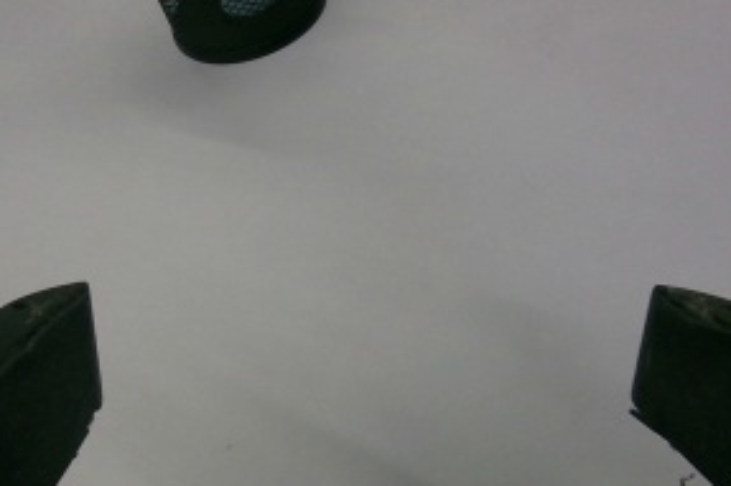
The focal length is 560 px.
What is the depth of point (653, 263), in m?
0.17
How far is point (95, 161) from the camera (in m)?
0.25
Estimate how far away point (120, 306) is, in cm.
20.5
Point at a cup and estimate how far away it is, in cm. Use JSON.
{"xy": [268, 19], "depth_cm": 25.8}
